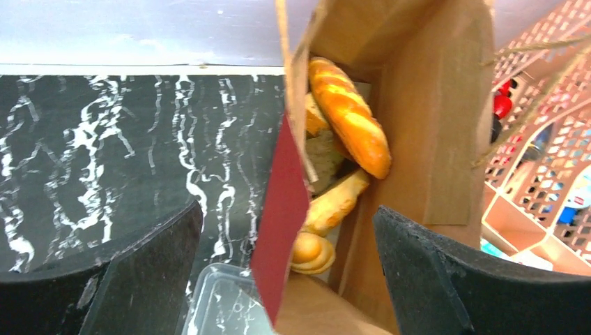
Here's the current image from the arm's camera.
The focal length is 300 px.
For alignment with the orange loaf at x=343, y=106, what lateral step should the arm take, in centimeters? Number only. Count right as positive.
6.2
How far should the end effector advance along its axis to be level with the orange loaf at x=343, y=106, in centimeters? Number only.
19.5
